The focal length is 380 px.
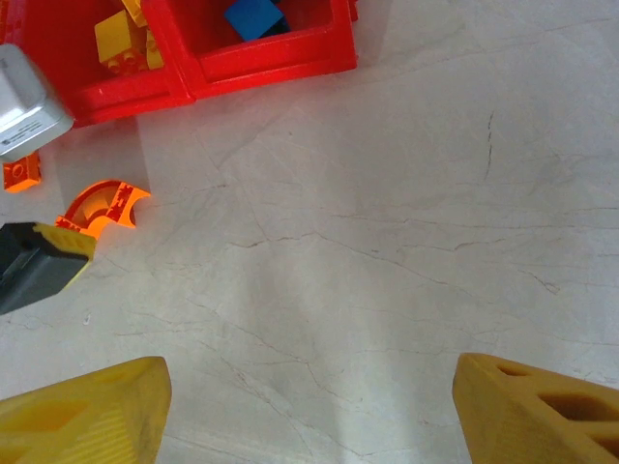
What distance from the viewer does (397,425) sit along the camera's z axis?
0.738 ft

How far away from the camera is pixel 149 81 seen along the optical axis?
266mm

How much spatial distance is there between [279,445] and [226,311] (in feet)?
0.309

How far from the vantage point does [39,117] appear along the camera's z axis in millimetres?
188

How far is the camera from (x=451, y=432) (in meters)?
0.215

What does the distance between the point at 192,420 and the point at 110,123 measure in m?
0.260

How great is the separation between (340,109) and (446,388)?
195mm

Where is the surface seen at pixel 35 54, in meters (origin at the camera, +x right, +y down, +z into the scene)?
(-0.202, -0.134, 0.282)

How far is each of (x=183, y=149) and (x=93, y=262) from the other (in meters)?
0.122

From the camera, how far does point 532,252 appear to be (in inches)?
8.61

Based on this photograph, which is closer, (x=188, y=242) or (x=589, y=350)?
(x=589, y=350)

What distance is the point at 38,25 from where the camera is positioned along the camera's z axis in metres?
0.285

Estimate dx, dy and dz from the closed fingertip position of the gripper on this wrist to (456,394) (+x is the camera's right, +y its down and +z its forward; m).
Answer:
(0.036, 0.005, 0.001)

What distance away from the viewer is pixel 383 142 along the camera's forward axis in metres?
0.258

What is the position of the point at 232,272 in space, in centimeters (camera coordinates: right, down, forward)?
(-5.2, 2.8, 27.6)

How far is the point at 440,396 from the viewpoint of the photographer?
22.0 centimetres

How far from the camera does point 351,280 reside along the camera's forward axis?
0.248 m

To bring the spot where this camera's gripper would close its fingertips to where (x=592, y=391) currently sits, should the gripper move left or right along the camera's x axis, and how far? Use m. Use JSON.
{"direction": "right", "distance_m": 0.052}

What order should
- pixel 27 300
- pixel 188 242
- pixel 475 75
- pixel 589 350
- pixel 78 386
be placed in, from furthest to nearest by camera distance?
1. pixel 188 242
2. pixel 475 75
3. pixel 27 300
4. pixel 589 350
5. pixel 78 386

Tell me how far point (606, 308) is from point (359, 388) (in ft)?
0.473

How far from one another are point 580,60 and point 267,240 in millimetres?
227

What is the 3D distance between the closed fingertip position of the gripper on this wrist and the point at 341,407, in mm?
163

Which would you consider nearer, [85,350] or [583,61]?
[583,61]

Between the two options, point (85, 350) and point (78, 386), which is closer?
point (78, 386)

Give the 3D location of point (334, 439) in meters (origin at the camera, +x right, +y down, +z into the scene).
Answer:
(0.018, 0.128, 0.234)

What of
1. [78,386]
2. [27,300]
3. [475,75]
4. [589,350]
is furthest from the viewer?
[475,75]

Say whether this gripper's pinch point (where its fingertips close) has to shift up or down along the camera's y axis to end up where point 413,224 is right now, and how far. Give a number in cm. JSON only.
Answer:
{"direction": "up", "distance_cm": 4.0}
